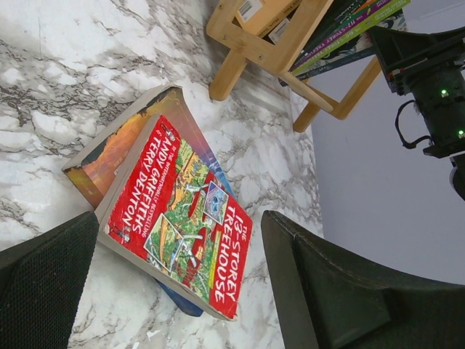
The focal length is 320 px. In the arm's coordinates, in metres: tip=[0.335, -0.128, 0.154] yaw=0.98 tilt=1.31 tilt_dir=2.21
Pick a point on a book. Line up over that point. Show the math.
Book: at (176, 225)
Going straight down, the gripper lands at: (33, 235)
Offset right in the image ≈ 0.112 m
Offset up in the image ≈ 0.014 m
Image right, in the arm's axes = (cos(yaw), sin(yaw)) = (cos(0.98), sin(0.98)) = (0.557, 0.830)
Image up, in the arm's axes = (-sin(yaw), cos(yaw)) = (-0.830, 0.557)
Move = offset right * image right + offset up * image up = 0.112 * (0.557, 0.830) + 0.014 * (-0.830, 0.557) = (0.051, 0.101) m
Target = tip + move = (0.335, -0.128) + (0.051, 0.101) = (0.386, -0.027) m
Length of the move = sqrt(0.051^2 + 0.101^2) = 0.113 m
Lined up before the move (within 0.02 m)? 0.113 >= 0.02, so no
